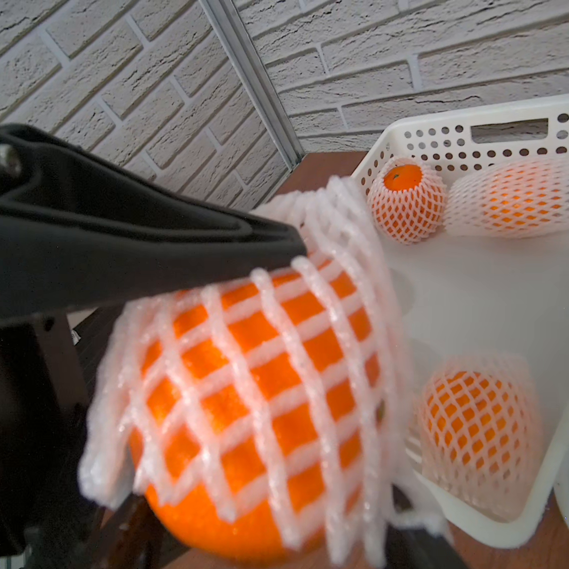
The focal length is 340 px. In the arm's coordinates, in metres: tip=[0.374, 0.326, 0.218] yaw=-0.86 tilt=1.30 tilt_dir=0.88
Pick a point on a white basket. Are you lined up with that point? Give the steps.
White basket: pixel (518, 298)
Spot straight below the gripper: (270, 490)
Offset right in the image ≈ 0.128 m
Offset up in the image ≈ 0.176 m
Image right, in the arm's axes = (cos(yaw), sin(yaw)) = (cos(-0.86), sin(-0.86)) = (0.652, -0.758)
Image up, in the arm's axes = (-sin(yaw), cos(yaw)) = (0.758, 0.652)
Move = offset right × image right + offset up × image up = 0.128 × (0.652, -0.758) + 0.176 × (0.758, 0.652) = (0.217, 0.018) m
Goal = tip + move = (0.374, 0.326) + (0.217, 0.018) = (0.591, 0.344) m
Length of the move = √(0.217² + 0.018²) = 0.218 m
Lined up (within 0.02 m)? 0.218 ≥ 0.02, so no
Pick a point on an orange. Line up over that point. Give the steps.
Orange: pixel (196, 527)
Spot straight below the gripper: (270, 490)
Offset right in the image ≈ 0.007 m (measured in the arm's xy plane; from this camera angle, the point appears left of the landing spot)
Offset up in the image ≈ -0.017 m
Image right, in the arm's axes = (cos(yaw), sin(yaw)) = (cos(-0.86), sin(-0.86)) = (0.652, -0.758)
Image up, in the arm's axes = (-sin(yaw), cos(yaw)) = (0.758, 0.652)
Move = offset right × image right + offset up × image up = 0.007 × (0.652, -0.758) + (-0.017) × (0.758, 0.652) = (-0.008, -0.016) m
Goal = tip + move = (0.374, 0.326) + (-0.008, -0.016) = (0.366, 0.310) m
Length of the move = √((-0.008)² + (-0.016)²) = 0.018 m
Lined up before moving (within 0.02 m)? 0.018 < 0.02, so yes
